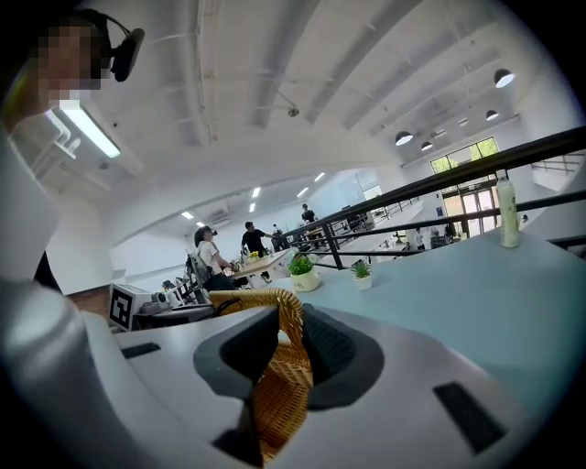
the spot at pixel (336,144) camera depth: 3.45 metres
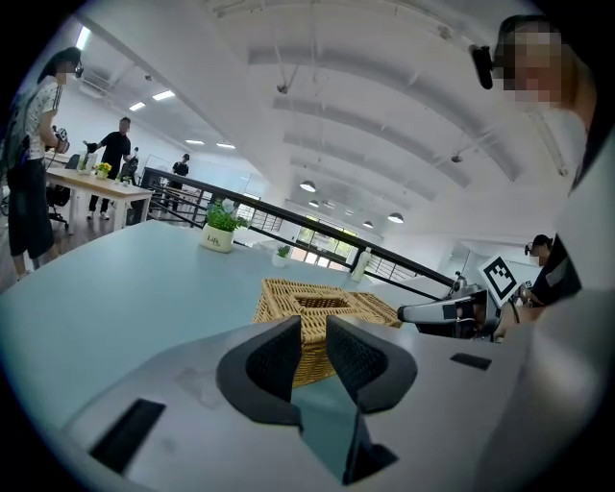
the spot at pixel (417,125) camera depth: 2.04 metres
